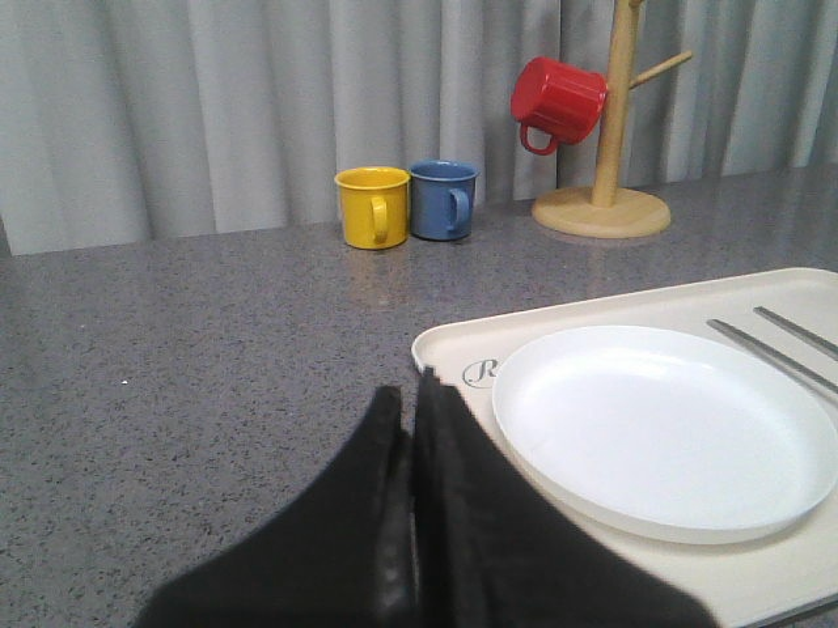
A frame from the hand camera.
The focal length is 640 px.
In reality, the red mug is 8.9 centimeters wide.
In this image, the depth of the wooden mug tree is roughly 71.1 centimeters.
